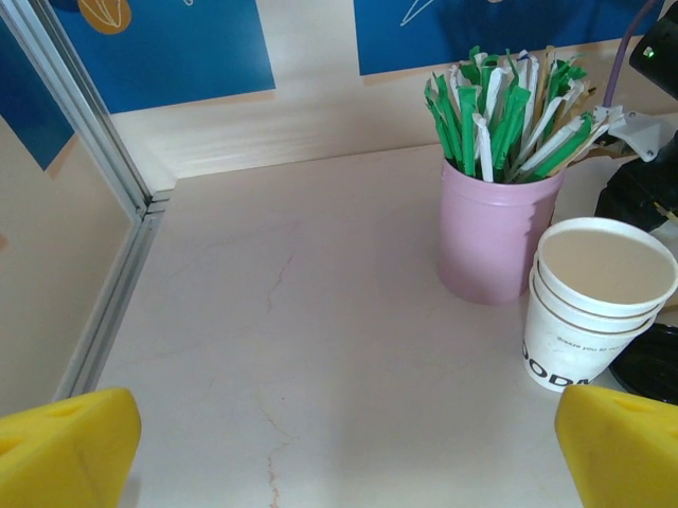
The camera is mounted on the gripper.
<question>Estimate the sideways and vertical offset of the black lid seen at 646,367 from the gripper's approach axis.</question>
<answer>right 10.7 inches, down 7.1 inches</answer>
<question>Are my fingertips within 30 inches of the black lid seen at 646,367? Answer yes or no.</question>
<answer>yes</answer>
